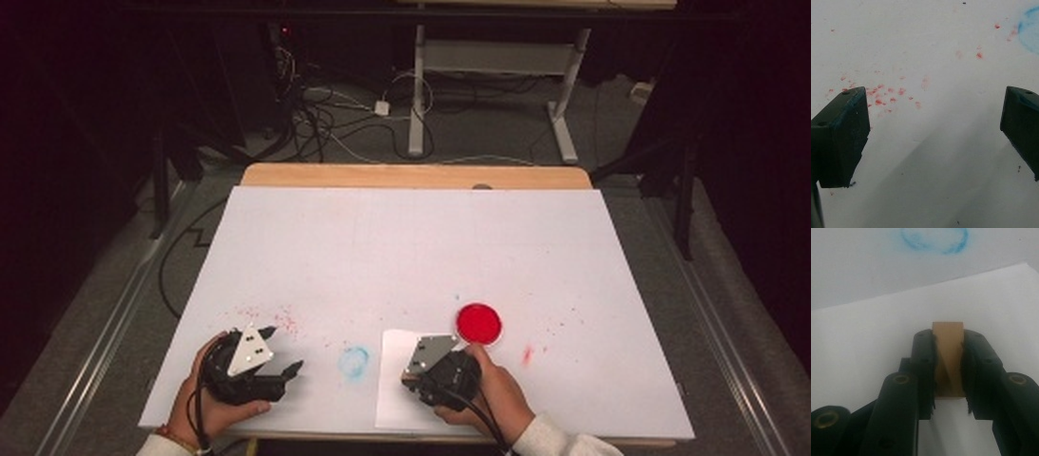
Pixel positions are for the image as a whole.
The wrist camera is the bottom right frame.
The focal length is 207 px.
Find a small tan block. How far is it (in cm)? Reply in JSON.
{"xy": [948, 352], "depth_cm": 9.6}
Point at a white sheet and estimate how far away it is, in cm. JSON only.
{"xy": [873, 336], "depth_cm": 11.7}
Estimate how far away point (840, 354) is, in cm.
11.2
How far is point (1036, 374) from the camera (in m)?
0.119
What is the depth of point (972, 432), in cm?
10.5
